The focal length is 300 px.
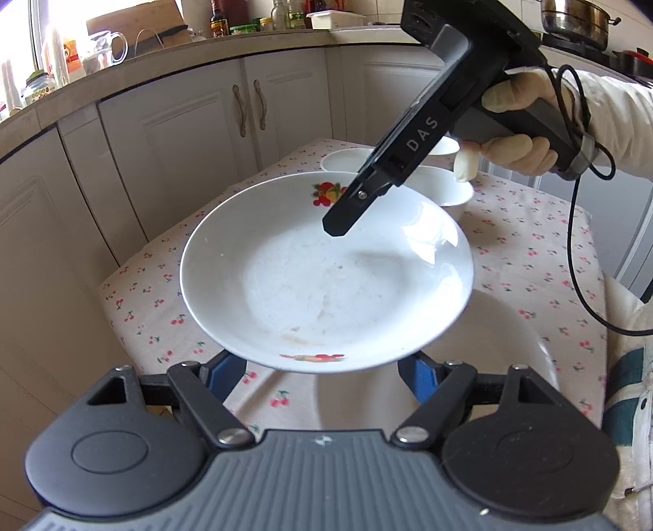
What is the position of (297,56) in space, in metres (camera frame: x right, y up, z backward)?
(-0.081, 0.643, -0.728)

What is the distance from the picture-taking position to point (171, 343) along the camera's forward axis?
0.266m

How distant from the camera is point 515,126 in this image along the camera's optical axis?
0.472ft

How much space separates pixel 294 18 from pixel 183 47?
703 mm

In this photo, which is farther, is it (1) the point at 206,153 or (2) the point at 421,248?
(1) the point at 206,153

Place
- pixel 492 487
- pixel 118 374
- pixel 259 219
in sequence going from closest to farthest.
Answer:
1. pixel 492 487
2. pixel 118 374
3. pixel 259 219

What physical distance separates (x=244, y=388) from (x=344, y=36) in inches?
37.63

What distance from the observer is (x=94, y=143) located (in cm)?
40.7

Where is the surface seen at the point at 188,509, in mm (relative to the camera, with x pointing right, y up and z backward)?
(-22, -38, -35)

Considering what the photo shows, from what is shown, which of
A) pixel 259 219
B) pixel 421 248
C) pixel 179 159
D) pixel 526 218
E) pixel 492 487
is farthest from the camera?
pixel 179 159

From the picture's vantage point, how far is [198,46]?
0.454 m

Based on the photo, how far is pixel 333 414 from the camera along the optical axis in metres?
0.200

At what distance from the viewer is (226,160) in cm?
69.8

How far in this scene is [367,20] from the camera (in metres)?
1.014

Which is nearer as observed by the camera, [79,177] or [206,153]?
[79,177]

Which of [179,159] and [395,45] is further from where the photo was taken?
[395,45]

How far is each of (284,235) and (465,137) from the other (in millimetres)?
136

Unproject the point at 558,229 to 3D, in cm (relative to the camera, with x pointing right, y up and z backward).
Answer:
(31.9, 6.2, -32.3)

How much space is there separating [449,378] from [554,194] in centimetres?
91.9

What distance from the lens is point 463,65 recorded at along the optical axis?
0.105m

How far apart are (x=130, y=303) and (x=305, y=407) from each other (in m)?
0.253

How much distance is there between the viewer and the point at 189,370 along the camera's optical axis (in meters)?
0.093

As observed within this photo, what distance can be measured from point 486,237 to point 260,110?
2.177ft
